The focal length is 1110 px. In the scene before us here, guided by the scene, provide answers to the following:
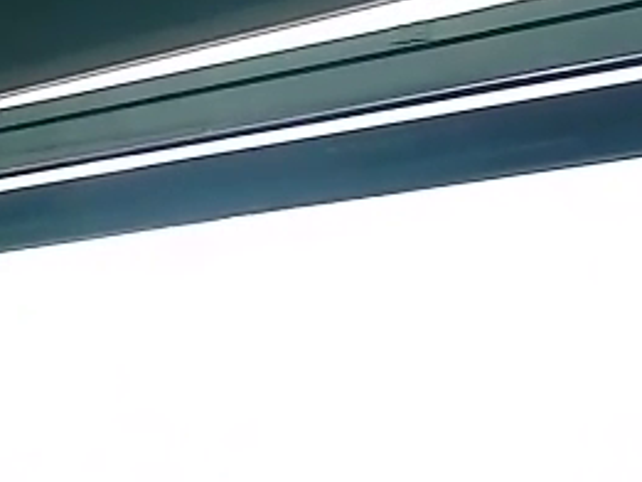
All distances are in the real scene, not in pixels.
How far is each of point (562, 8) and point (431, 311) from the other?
26.2 centimetres

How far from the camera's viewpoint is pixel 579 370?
0.92 m

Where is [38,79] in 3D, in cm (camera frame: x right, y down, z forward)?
(-22.1, -12.6, 86.3)

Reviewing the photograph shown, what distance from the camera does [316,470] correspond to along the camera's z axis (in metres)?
0.99

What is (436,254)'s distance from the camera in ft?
3.05

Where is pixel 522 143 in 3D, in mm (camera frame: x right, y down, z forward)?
(155, -74, 876)

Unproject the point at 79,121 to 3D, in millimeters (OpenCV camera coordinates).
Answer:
(-207, -103, 949)

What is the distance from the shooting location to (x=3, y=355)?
1029 millimetres

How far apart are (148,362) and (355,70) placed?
329 mm

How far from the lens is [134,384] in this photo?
1010 mm

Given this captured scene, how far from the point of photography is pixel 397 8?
0.80 metres

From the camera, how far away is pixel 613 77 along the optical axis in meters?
0.85

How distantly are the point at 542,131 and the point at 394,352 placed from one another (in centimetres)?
22.3

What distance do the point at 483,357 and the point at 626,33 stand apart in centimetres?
28.2

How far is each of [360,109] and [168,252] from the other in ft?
0.73

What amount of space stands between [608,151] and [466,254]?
141mm

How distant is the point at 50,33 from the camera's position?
865 mm

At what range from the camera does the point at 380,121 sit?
0.90 meters
